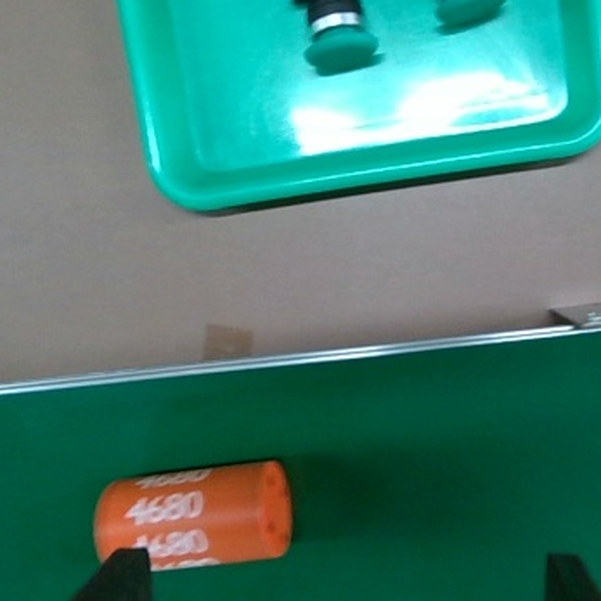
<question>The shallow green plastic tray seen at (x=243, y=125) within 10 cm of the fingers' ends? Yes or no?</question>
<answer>no</answer>
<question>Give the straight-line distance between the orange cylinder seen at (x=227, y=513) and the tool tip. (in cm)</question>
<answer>15.5 cm</answer>
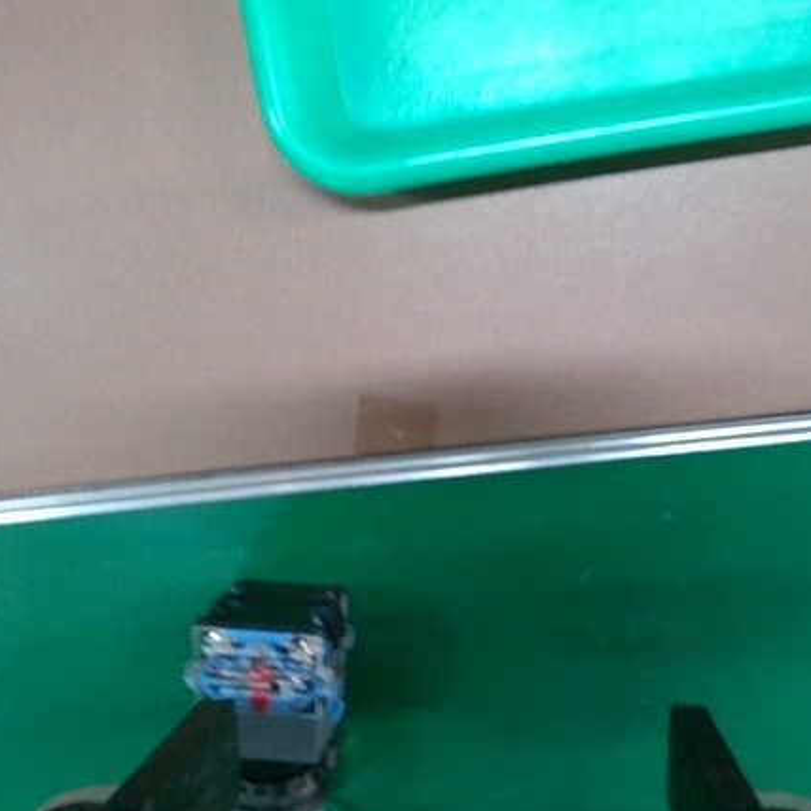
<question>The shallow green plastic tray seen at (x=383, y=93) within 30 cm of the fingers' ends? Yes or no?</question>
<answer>yes</answer>
